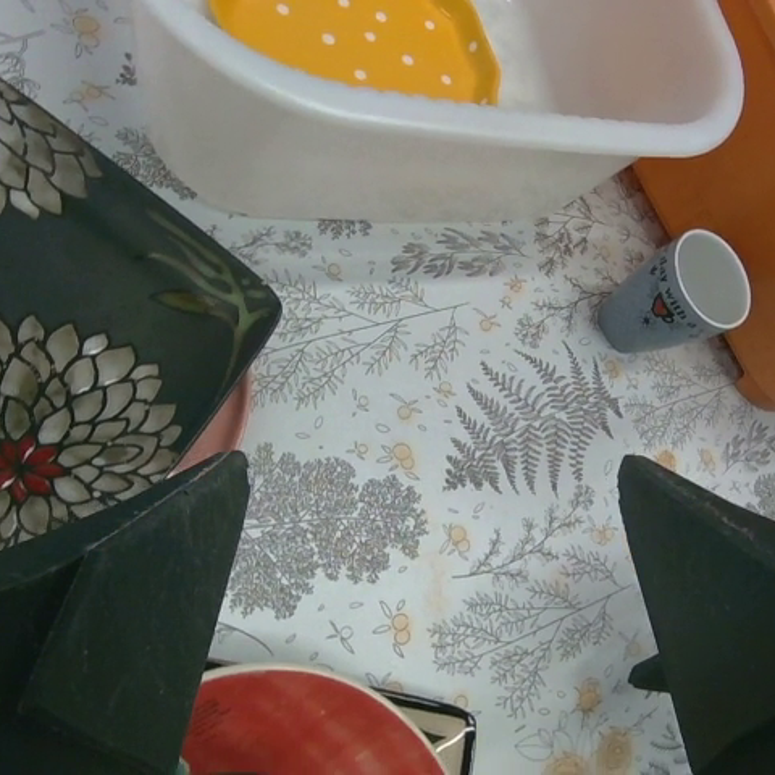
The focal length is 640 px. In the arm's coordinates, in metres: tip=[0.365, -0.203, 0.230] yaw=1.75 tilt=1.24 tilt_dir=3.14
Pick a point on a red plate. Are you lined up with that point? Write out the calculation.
Red plate: pixel (268, 719)
Going straight down, the gripper lands at: (246, 541)
Error right in the image ≈ 0.012 m
Error up in the image ≈ -0.080 m
Image right, in the arm's axes = (cos(yaw), sin(yaw)) = (cos(1.75), sin(1.75)) = (-0.178, 0.984)
Image up, in the arm's axes = (-sin(yaw), cos(yaw)) = (-0.984, -0.178)
Move = error right · image right + error up · image up = 0.012 · (-0.178, 0.984) + (-0.080) · (-0.984, -0.178) = (0.077, 0.026) m
Goal = tip + move = (0.365, -0.203) + (0.077, 0.026) = (0.442, -0.177) m
Length of the move = √(0.077² + 0.026²) = 0.081 m
Lined up (within 0.02 m)? 0.081 ≥ 0.02, so no
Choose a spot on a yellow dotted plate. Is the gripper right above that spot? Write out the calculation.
Yellow dotted plate: pixel (415, 47)
Going straight down, the gripper lands at: (246, 541)
Error right in the image ≈ 0.076 m
Error up in the image ≈ 0.336 m
Image right, in the arm's axes = (cos(yaw), sin(yaw)) = (cos(1.75), sin(1.75)) = (-0.178, 0.984)
Image up, in the arm's axes = (-sin(yaw), cos(yaw)) = (-0.984, -0.178)
Move = error right · image right + error up · image up = 0.076 · (-0.178, 0.984) + 0.336 · (-0.984, -0.178) = (-0.344, 0.015) m
Goal = tip + move = (0.365, -0.203) + (-0.344, 0.015) = (0.021, -0.188) m
Length of the move = √((-0.344)² + 0.015²) = 0.344 m
Lined up (within 0.02 m)? 0.344 ≥ 0.02, so no
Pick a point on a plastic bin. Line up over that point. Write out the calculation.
Plastic bin: pixel (624, 79)
Going straight down, the gripper lands at: (246, 541)
Error right in the image ≈ 0.202 m
Error up in the image ≈ 0.308 m
Image right, in the arm's axes = (cos(yaw), sin(yaw)) = (cos(1.75), sin(1.75)) = (-0.178, 0.984)
Image up, in the arm's axes = (-sin(yaw), cos(yaw)) = (-0.984, -0.178)
Move = error right · image right + error up · image up = 0.202 · (-0.178, 0.984) + 0.308 · (-0.984, -0.178) = (-0.339, 0.144) m
Goal = tip + move = (0.365, -0.203) + (-0.339, 0.144) = (0.026, -0.059) m
Length of the move = √((-0.339)² + 0.144²) = 0.368 m
Lined up before the move (within 0.02 m)? 0.368 ≥ 0.02, so no
